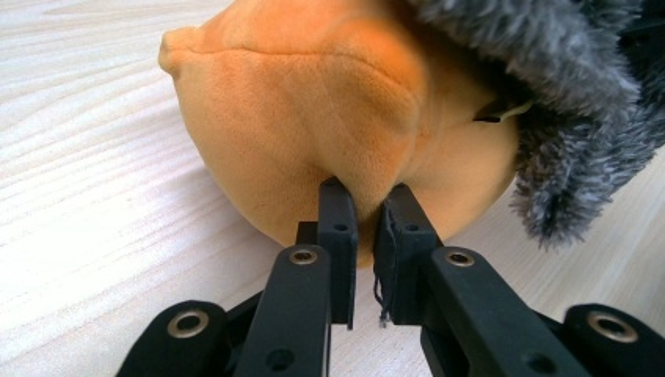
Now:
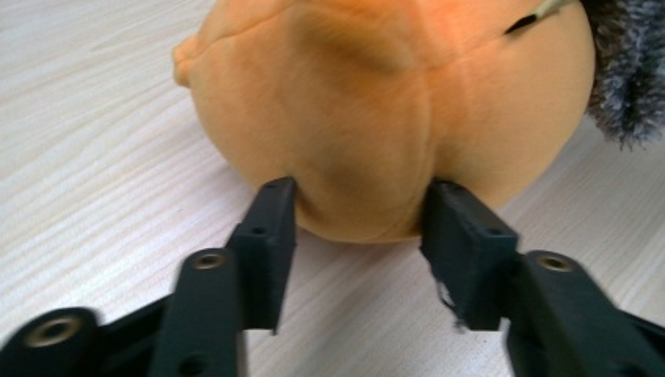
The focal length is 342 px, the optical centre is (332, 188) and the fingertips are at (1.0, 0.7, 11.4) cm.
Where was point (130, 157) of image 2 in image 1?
[80, 136]
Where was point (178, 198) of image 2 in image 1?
[128, 187]
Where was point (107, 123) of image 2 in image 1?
[56, 96]
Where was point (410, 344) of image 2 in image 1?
[338, 347]
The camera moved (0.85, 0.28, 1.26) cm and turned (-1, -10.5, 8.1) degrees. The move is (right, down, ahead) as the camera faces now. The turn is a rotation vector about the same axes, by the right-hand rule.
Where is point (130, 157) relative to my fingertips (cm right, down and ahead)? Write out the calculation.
In image 1: (80, 136)
Lens distortion: small
With the camera's turn undone = (80, 136) rotated by (1, 10.5, -8.1) degrees = (161, 164)
Shift in x = 161 - 130 = 31 px
Pixels from centre = 161 - 332 = -171 px
Depth = (focal length * move right - pixels from centre * move ahead) / shift = (342 * 0.85 - (-171) * 1.26) / 31 = (290.7 - (-215.46)) / 31 = 506.16 / 31 = 16.3 cm
Right of the camera = (x - centre x) * depth / focal length = (130 - 332) * 16.3 / 342 = -9.6 cm
Down from the camera = (y - centre y) * depth / focal length = (157 - 188) * 16.3 / 342 = -1.5 cm
Offset = (right, down, depth) - fingertips = (-9.6, -1.5, 16.3) - (1.0, 0.7, 11.4) = (-10.6, -2.2, 4.9) cm
Would closing now pinch that exact spot? no
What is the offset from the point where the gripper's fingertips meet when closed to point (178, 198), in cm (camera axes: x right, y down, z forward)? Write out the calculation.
In image 1: (128, 187)
Lens distortion: small
With the camera's turn undone = (128, 187) rotated by (1, 10.5, -8.1) degrees = (207, 204)
Shift in x = 207 - 178 = 29 px
Pixels from centre = 207 - 332 = -125 px
Depth = (focal length * move right - pixels from centre * move ahead) / shift = (342 * 0.85 - (-125) * 1.26) / 29 = (290.7 - (-157.5)) / 29 = 448.2 / 29 = 15.5 cm
Right of the camera = (x - centre x) * depth / focal length = (178 - 332) * 15.5 / 342 = -7.0 cm
Down from the camera = (y - centre y) * depth / focal length = (198 - 188) * 15.5 / 342 = 0.5 cm
Offset = (right, down, depth) - fingertips = (-7.0, 0.5, 15.5) - (1.0, 0.7, 11.4) = (-8.0, -0.2, 4.1) cm
Would closing now pinch that exact spot? no
